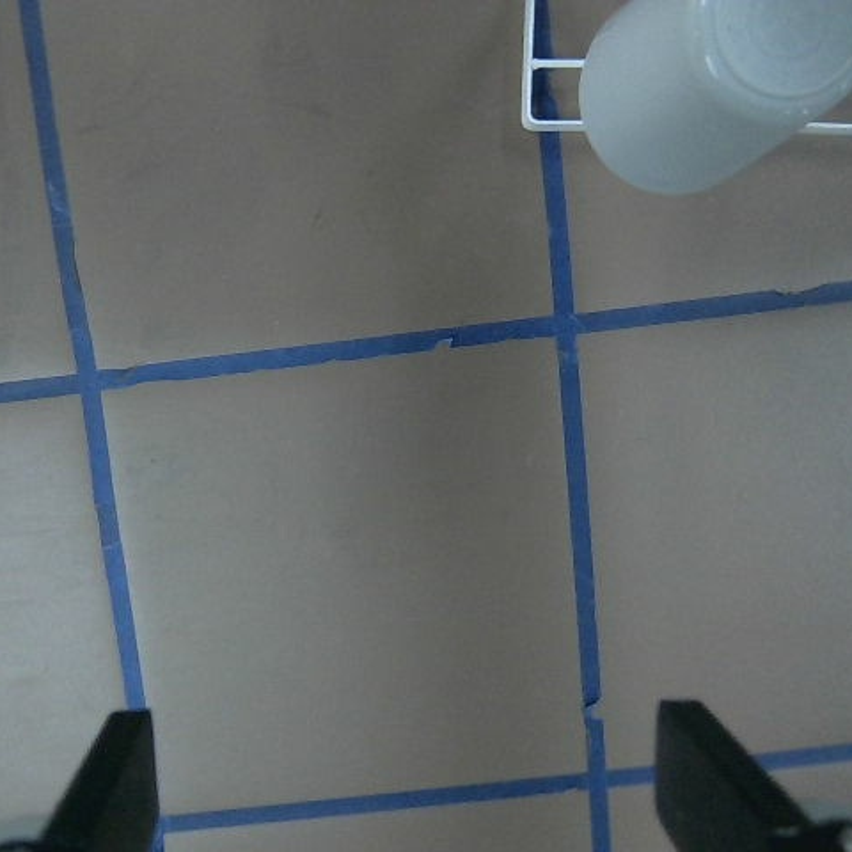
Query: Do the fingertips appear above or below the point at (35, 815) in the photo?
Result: above
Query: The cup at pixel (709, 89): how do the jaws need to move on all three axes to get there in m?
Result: right 0.097 m, then up 0.147 m, then forward 0.100 m
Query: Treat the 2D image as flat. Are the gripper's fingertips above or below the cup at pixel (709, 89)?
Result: below
